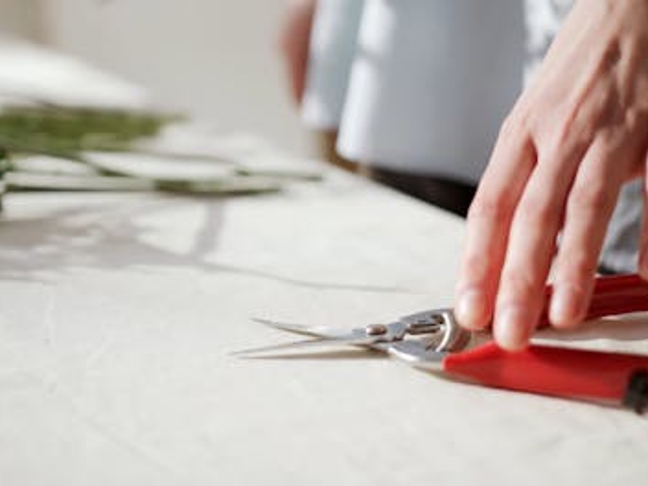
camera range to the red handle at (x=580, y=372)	53.2 centimetres
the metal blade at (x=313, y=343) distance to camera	58.4 centimetres
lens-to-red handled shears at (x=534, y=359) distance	54.0 centimetres
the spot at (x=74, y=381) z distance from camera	56.2 centimetres
